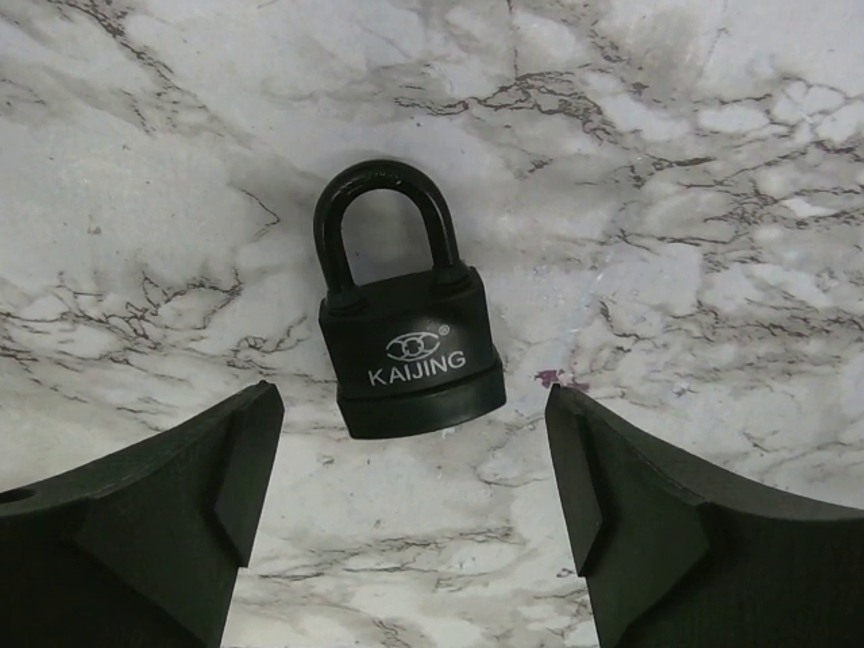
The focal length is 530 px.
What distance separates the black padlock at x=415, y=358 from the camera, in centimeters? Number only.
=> 16.7
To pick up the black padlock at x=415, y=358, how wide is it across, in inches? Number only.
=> 2.0
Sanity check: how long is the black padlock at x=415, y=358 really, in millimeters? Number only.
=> 88
